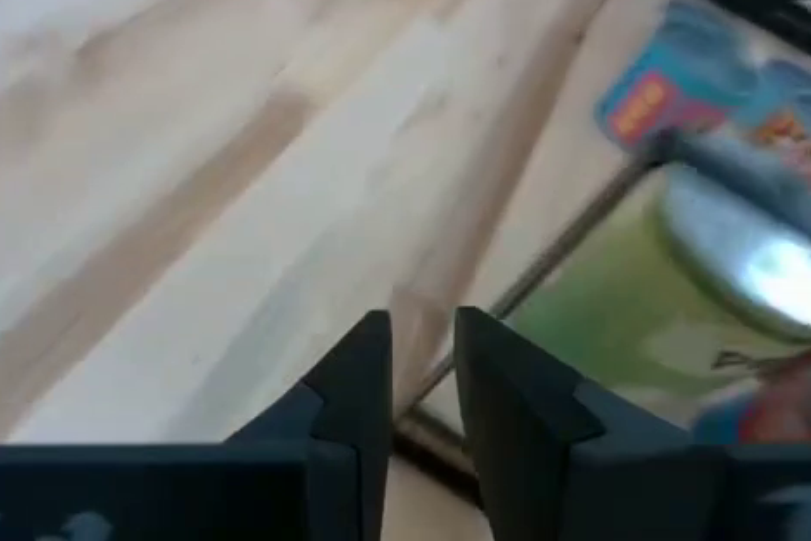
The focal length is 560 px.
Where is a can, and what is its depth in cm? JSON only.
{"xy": [685, 83], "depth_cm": 30.6}
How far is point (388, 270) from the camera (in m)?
0.295
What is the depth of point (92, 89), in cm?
30.8
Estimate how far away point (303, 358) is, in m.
0.255
